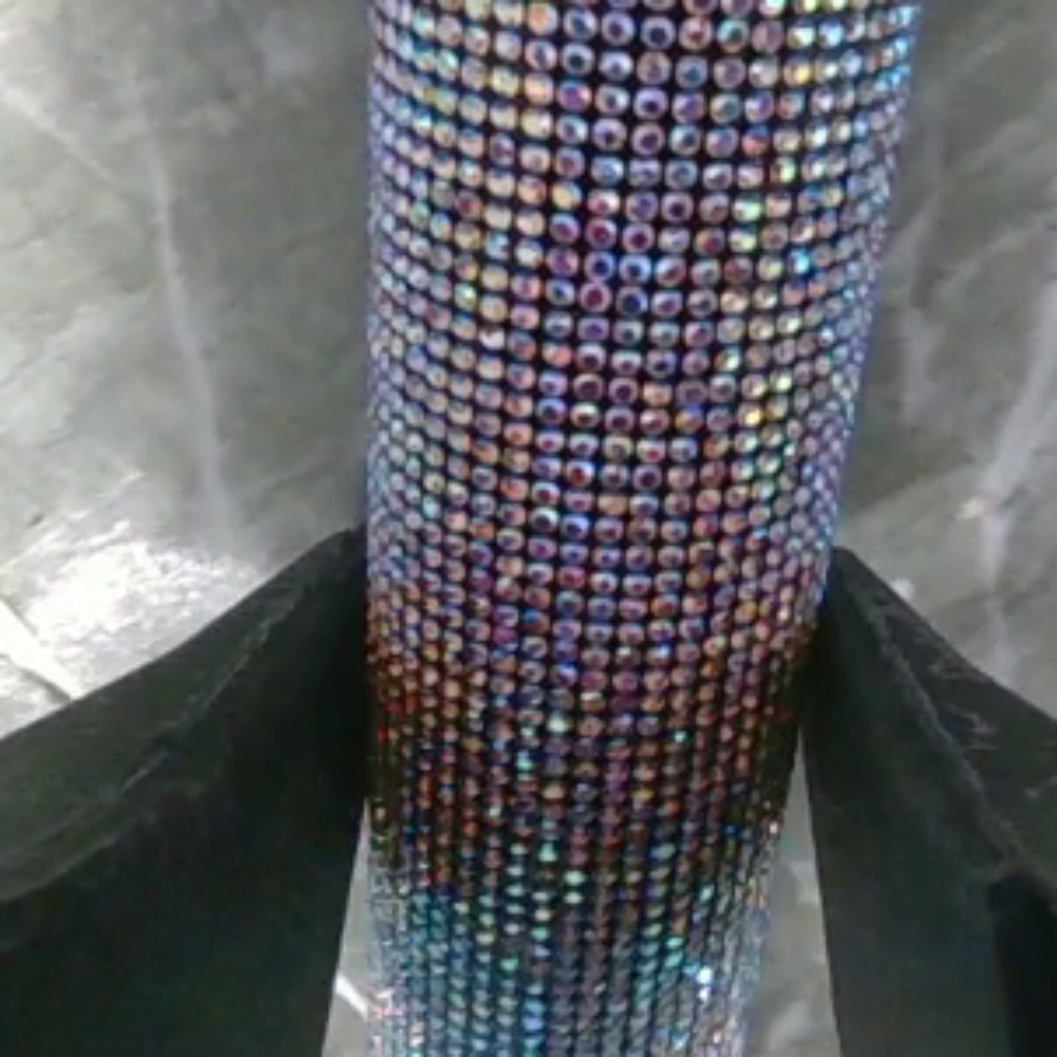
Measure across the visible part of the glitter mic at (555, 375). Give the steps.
Actual span: about 3.6 cm
Edges: (373, 374), (859, 379)
Apparent span = sqrt((859 - 373)^2 + (379 - 374)^2) = 486 px
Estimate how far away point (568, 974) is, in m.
0.125
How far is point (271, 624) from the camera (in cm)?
11.4
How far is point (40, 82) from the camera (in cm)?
12.7
